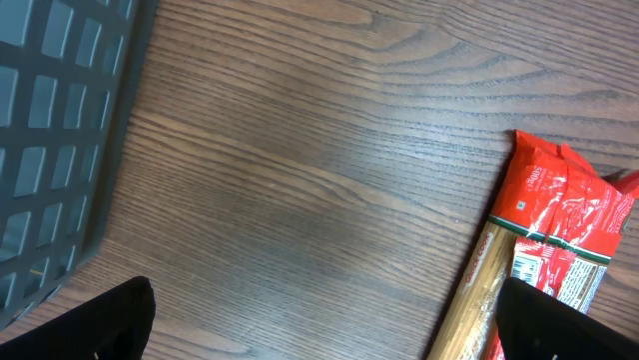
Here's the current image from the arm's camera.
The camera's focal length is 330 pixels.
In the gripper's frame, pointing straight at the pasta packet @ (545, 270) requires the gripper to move down.
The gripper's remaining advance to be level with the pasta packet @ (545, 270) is 0.09 m.
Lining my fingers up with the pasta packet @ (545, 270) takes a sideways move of 0.15 m right.
